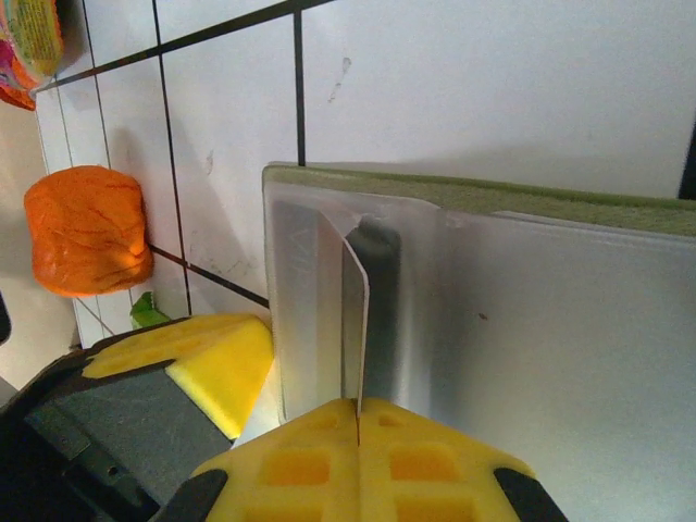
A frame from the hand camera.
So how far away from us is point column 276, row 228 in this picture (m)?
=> 0.146 metres
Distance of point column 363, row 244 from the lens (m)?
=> 0.114 metres
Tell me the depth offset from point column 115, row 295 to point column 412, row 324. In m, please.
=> -0.221 metres
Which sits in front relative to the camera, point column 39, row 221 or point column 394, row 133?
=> point column 394, row 133
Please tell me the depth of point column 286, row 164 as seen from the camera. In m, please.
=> 0.142 metres
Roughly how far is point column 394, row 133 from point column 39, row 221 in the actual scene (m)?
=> 0.204 metres
